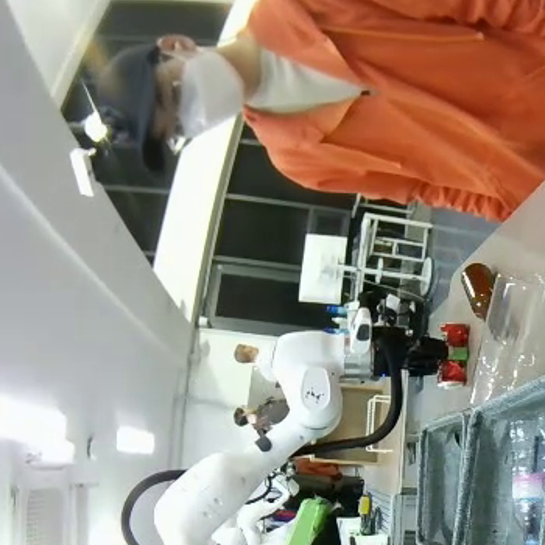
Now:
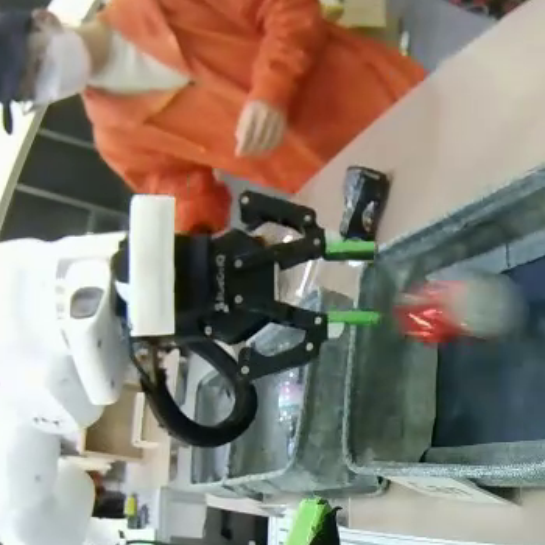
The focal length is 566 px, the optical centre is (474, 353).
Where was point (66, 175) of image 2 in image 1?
[276, 178]
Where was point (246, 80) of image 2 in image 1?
[427, 80]
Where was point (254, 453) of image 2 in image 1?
[484, 542]
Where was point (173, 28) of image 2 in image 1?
[327, 33]
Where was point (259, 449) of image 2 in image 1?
[490, 539]
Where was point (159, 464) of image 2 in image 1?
[393, 472]
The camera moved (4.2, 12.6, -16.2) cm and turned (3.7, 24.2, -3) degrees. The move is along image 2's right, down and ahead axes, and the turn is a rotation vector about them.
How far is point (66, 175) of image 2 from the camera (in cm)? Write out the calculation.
Match in image 1: (276, 178)
Lens distortion: too large to triangulate
Estimated depth ≈ 454.8 cm
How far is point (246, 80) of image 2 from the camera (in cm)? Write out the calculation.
Match in image 1: (427, 80)
Lens distortion: too large to triangulate
Estimated depth ≈ 90.6 cm
